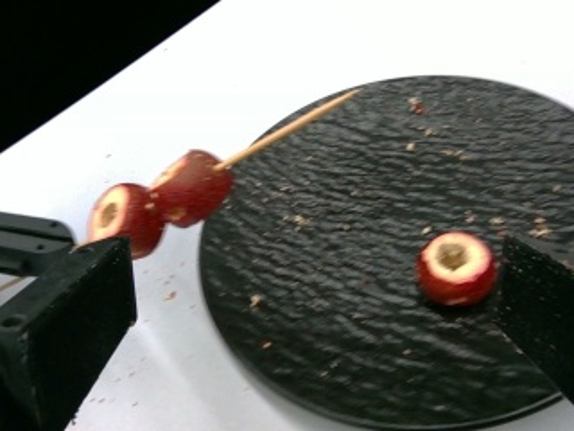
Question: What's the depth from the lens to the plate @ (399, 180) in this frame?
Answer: Looks like 22.2 centimetres.

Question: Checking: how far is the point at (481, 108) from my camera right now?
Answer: The depth is 22.4 centimetres.

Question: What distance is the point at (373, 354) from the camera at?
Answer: That's 16.2 centimetres.

